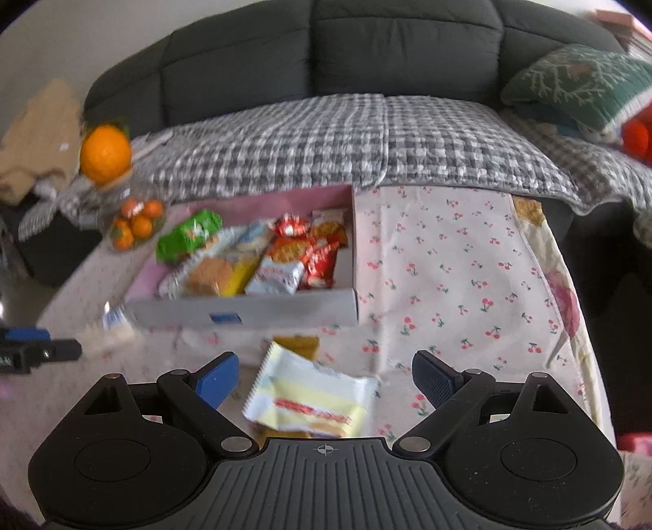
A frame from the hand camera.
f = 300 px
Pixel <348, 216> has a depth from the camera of 39 cm.
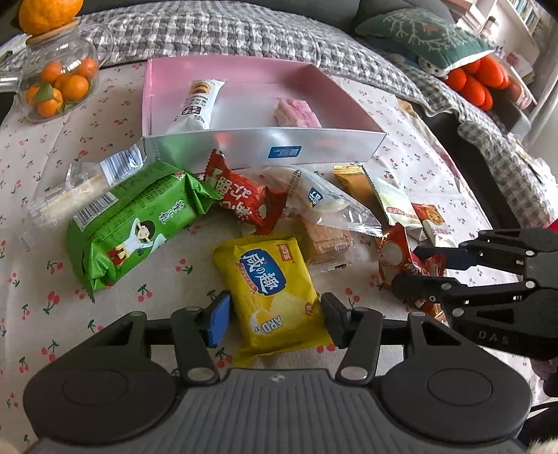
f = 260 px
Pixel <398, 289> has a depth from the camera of 18 cm.
